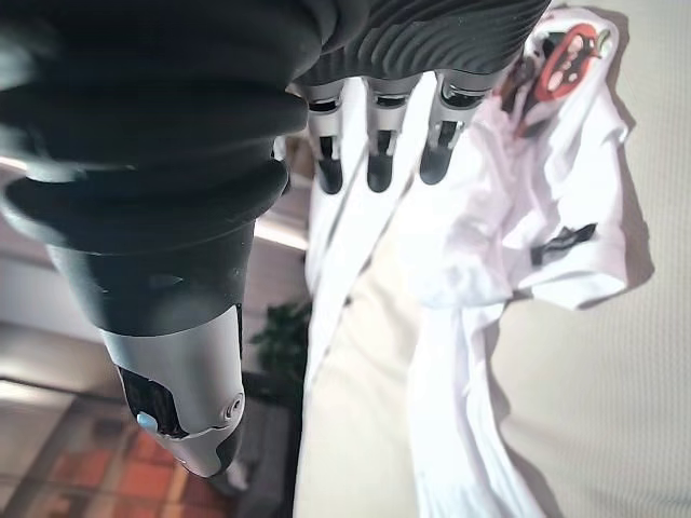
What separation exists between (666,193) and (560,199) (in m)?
0.062

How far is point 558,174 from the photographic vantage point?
247 mm

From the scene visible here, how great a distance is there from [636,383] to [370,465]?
1.085 ft

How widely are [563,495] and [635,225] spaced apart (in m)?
0.199

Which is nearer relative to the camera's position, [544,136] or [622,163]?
[622,163]

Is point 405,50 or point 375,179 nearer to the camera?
point 405,50

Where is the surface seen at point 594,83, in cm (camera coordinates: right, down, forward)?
(18.3, -13.3, 23.3)

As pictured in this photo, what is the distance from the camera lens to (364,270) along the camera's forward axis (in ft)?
1.954

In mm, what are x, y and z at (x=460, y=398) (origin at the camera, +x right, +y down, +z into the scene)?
(115, 109, 297)

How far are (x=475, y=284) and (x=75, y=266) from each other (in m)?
0.280

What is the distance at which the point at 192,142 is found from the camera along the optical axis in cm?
4.6

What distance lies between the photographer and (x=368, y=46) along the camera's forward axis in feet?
0.299

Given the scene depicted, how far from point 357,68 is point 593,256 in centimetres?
19.1

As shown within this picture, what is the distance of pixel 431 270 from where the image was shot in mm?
296

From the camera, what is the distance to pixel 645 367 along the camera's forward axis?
0.194 m

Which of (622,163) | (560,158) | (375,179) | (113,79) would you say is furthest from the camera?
(560,158)

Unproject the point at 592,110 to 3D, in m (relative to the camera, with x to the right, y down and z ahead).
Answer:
(0.180, -0.113, 0.232)

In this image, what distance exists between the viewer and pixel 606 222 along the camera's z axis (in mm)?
206

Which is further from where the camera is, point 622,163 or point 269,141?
point 622,163

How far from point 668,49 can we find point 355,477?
53.2 centimetres

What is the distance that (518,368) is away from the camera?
10.26 inches

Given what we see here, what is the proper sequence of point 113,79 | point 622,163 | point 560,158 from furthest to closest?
point 560,158 > point 622,163 > point 113,79

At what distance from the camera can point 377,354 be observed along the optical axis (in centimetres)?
46.6
